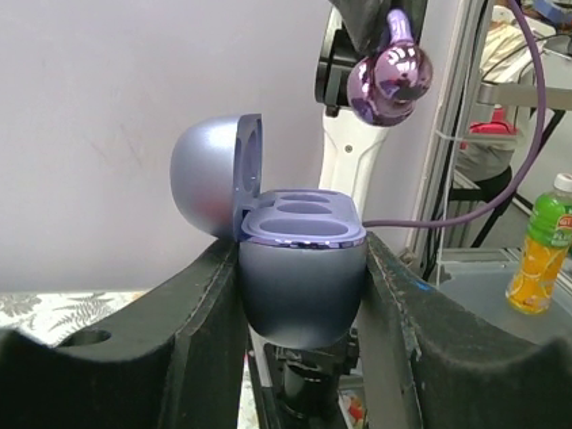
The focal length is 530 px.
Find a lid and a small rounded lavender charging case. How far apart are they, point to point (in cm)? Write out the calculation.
Lid: at (217, 153), depth ≈ 10.5 cm
Small rounded lavender charging case: at (301, 237), depth ≈ 10.6 cm
Gap in the image plane ≈ 2.3 cm
Depth gap = 10.6 − 10.5 = 0.1 cm
Distance = √(gap in the image plane² + depth gap²) = √(2.3² + 0.1²) = 2.3 cm
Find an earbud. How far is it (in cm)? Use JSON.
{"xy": [386, 85], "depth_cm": 11.9}
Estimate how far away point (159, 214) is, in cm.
76.6
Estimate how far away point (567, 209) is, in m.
0.746
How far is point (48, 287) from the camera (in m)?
0.767
